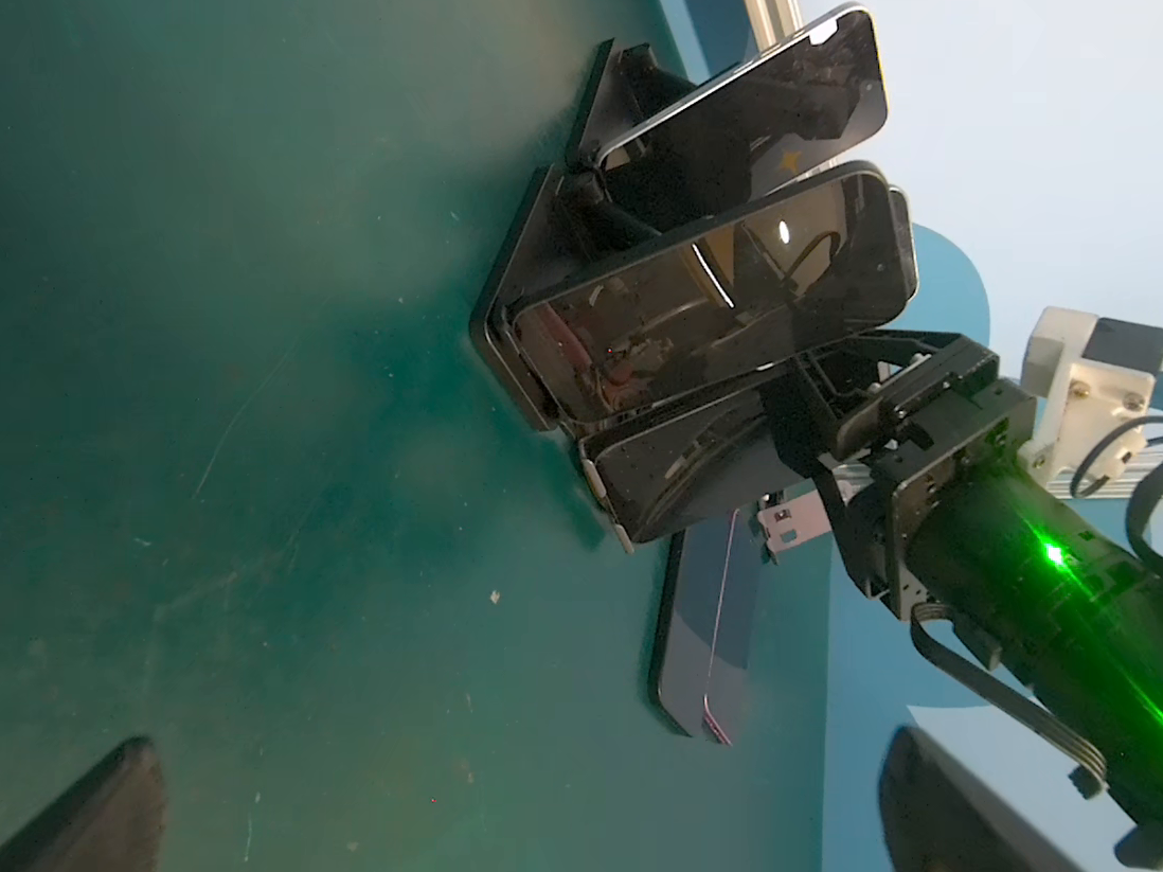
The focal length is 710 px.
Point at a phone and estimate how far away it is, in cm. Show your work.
Position in the image: (782, 276)
Opposite edges: (533, 374), (909, 226)
Span in pixels = sqrt((909 - 533)^2 + (374 - 226)^2) = 404 px
Real span ≈ 14.8 cm
Distance = focal length * real span / span in pixels = 710 * 14.8 / 404 = 26.0 cm
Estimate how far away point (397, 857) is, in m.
0.229
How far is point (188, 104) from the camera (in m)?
0.194
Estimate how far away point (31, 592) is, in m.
0.152
